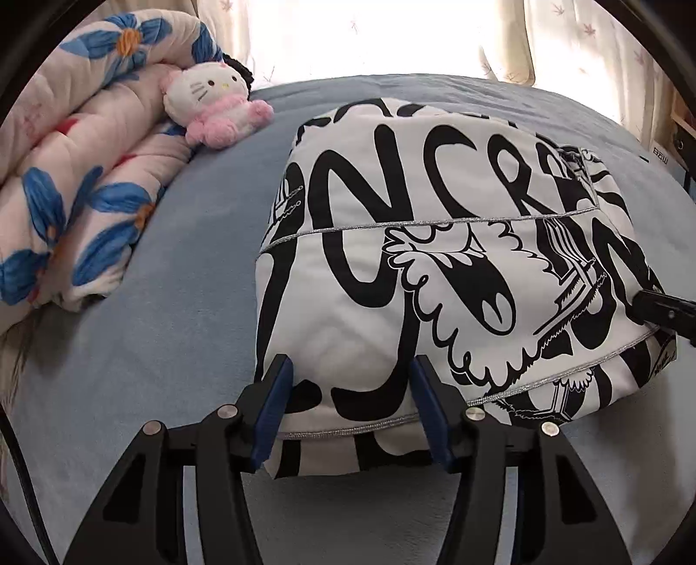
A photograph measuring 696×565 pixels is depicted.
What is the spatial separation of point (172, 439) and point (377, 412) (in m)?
0.083

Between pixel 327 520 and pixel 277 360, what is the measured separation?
0.099 m

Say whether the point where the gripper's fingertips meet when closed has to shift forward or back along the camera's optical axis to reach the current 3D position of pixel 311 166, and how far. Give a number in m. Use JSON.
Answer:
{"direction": "forward", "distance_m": 0.042}

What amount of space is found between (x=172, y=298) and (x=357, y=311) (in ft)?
0.597

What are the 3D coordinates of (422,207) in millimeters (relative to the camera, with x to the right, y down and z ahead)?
(45, -53, 150)

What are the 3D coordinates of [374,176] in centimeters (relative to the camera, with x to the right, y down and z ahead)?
(1.8, -7.8, 16.1)

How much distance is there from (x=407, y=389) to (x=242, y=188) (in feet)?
0.921

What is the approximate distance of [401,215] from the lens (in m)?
0.149

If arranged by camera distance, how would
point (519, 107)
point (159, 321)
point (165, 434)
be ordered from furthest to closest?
point (519, 107)
point (159, 321)
point (165, 434)

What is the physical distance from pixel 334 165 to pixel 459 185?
8.5 centimetres

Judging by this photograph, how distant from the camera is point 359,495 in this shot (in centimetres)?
12.0

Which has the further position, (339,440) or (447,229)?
(447,229)

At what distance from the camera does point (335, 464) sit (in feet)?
0.350

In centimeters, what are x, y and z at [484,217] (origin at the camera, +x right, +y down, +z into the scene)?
(8.4, -4.8, 14.5)

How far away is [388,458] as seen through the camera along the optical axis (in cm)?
10.5

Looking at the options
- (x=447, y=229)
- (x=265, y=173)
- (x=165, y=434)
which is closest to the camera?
(x=165, y=434)

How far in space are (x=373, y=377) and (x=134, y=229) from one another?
1.120 feet

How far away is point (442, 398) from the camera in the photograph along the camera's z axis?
0.278 feet

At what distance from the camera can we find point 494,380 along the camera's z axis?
0.371 feet

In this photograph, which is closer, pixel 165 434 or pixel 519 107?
pixel 165 434

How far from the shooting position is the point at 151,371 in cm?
16.7

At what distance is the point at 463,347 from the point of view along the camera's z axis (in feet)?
0.391

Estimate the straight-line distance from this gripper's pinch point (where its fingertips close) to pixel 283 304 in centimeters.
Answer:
4.4

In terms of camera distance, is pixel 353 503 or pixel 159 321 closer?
pixel 353 503

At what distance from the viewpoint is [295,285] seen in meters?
0.134

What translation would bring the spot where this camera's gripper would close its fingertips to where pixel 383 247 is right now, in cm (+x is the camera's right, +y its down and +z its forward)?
(1.9, -6.0, 0.9)

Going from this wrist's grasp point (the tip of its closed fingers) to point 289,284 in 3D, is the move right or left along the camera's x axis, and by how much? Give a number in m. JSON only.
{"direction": "left", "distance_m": 0.029}
